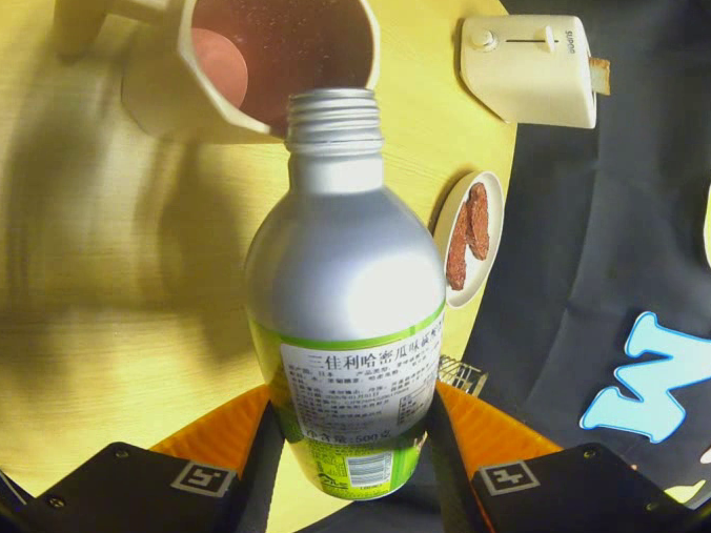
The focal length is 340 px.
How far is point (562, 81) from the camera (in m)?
0.29
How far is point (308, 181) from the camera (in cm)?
8.8
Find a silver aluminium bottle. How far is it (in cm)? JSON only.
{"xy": [346, 279], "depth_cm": 8.1}
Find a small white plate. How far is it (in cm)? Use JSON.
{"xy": [469, 237], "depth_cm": 45.1}
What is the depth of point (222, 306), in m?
0.23
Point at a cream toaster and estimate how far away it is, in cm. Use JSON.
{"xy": [532, 68], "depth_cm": 30.4}
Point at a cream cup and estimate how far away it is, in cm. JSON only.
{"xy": [264, 42], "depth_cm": 15.8}
